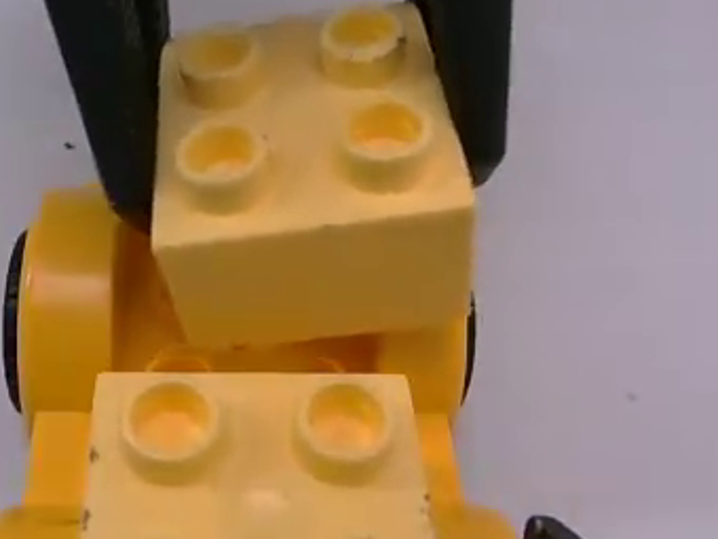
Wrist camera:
Prompt: need distance pixel x=284, y=316 to pixel x=400, y=108
In millimetres, please. Roughly is fine. Tell me briefly.
Response: Around 26 millimeters.

Prompt: Estimate depth: pixel x=450, y=318. In millimetres, please. Roughly is fine. Tell me briefly.
Response: Depth: 96 millimeters.

Prompt: Pixel x=400, y=108 — depth? In millimetres, please. Roughly is fine. Answer in a sentence.
Response: It's roughly 89 millimeters from the lens.

Prompt: In this photo, does pixel x=531, y=531 lie less than 40 millimeters from the point the shot was taken from? Reply YES or NO.
Response: NO.

Prompt: Which of pixel x=662, y=77 and pixel x=311, y=39 is at the greater distance from the camera? Answer in a sentence.
Response: The farther one is pixel x=662, y=77.

Prompt: Find the distance between pixel x=74, y=231 and the camera. In millimetres, please. Roughly is fine. Tell me briefly.
Response: Around 100 millimeters.

Prompt: Could you check if pixel x=284, y=316 is closer to the camera than 200 millimeters? Reply YES or NO.
Response: YES.

Prompt: What distance separates pixel x=311, y=39 from pixel x=450, y=318? In millimetres, please. Roughly is fine. Answer in a sentence.
Response: It's about 37 millimeters.

